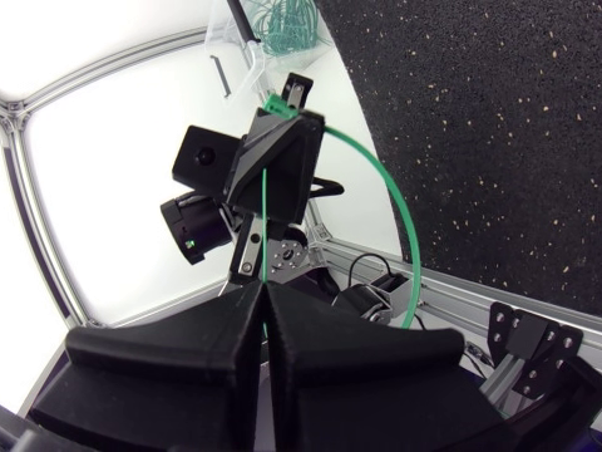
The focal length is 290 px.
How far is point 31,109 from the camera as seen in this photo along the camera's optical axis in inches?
18.86

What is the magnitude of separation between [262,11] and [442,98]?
384 millimetres

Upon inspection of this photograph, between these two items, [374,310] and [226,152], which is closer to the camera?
[226,152]

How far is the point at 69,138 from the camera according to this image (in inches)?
22.17

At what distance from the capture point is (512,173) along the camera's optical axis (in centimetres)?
26.4

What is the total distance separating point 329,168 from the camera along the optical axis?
680 millimetres

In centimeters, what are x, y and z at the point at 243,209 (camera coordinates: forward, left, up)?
(17.2, 3.5, 1.0)

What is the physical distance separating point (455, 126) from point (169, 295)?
30.54 inches

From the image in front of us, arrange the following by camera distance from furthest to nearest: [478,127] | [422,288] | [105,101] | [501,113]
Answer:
[105,101], [422,288], [478,127], [501,113]

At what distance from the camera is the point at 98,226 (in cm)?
62.9

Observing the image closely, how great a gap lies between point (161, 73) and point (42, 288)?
68.8 cm

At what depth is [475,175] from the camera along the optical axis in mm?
317

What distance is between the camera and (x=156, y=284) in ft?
2.331

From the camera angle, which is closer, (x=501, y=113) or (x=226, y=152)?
(x=226, y=152)

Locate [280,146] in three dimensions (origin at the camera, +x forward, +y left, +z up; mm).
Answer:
(125, 9, 36)

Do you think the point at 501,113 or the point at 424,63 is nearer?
the point at 501,113

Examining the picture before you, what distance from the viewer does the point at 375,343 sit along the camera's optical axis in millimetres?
47

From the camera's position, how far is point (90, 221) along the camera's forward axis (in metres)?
0.618

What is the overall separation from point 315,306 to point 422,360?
0.037 m

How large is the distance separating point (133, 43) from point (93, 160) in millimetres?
344

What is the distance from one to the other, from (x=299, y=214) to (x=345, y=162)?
1.498ft

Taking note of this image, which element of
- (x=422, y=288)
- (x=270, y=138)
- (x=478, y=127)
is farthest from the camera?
(x=422, y=288)

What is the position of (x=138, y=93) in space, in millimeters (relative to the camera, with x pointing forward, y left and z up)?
(630, 440, 365)
